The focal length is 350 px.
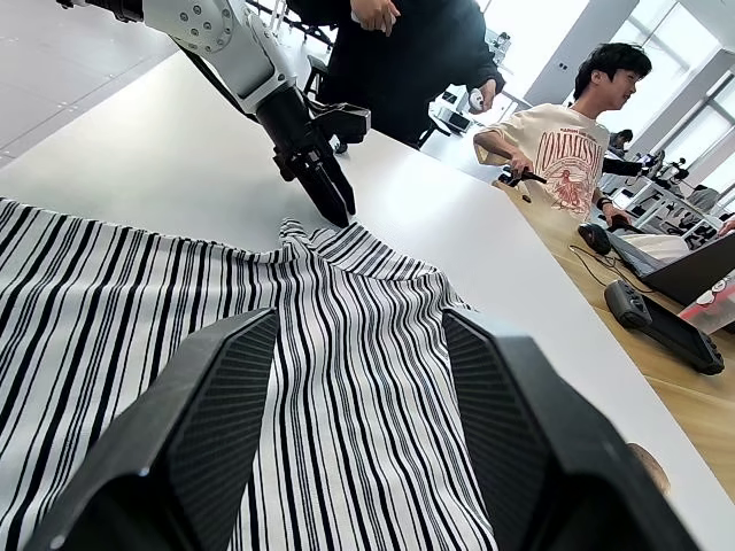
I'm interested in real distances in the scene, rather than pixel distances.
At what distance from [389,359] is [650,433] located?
12.09 inches

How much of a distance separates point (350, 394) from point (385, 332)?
7.2 cm

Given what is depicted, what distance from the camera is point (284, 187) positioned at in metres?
0.39

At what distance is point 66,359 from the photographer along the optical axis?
17.6 centimetres

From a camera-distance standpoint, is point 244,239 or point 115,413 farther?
point 244,239

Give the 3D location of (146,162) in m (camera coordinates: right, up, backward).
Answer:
(-0.201, 0.123, -0.321)

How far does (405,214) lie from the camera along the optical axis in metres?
0.49

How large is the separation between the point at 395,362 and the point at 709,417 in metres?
0.47

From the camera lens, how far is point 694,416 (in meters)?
0.43

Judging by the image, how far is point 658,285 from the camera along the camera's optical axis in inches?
29.28

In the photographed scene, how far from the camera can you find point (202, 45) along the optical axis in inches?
11.07

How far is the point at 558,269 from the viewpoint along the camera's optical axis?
1.947 feet

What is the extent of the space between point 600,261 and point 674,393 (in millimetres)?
365

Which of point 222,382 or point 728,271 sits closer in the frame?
point 222,382

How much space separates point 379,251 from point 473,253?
0.621ft

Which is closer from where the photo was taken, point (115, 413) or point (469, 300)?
point (115, 413)

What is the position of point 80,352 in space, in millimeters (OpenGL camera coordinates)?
(-148, -29, -181)

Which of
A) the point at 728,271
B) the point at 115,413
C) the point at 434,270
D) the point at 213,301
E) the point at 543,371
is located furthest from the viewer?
the point at 728,271

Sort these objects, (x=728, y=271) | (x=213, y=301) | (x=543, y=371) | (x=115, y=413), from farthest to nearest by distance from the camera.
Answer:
(x=728, y=271)
(x=213, y=301)
(x=115, y=413)
(x=543, y=371)

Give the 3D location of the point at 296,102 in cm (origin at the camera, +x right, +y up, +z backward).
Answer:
(-6.4, 18.2, -32.9)

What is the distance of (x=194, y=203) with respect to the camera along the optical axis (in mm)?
308

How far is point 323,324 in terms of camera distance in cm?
26.3
